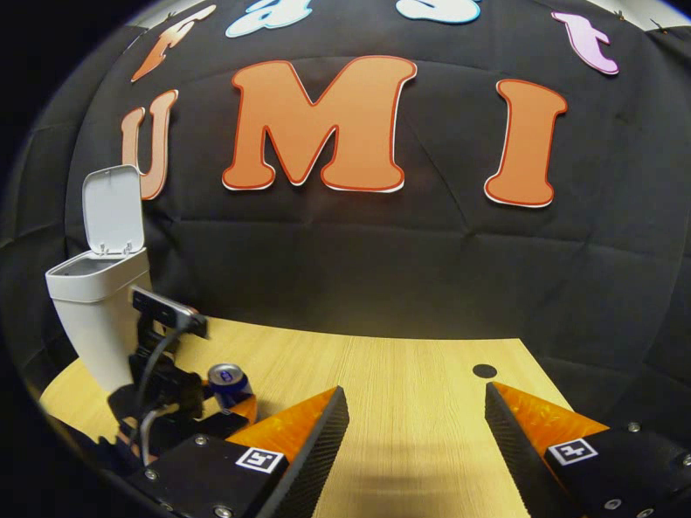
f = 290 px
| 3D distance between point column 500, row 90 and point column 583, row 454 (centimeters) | 57 |
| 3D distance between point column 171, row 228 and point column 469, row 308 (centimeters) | 72 |
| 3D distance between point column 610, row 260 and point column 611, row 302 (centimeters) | 13 |
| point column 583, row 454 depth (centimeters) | 4 |
